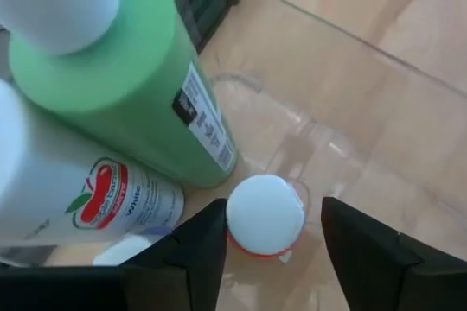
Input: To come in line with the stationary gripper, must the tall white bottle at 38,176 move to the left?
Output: no
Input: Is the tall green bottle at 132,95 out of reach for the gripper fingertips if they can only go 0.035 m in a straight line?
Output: yes
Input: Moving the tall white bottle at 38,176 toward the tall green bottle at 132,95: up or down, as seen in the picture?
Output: up
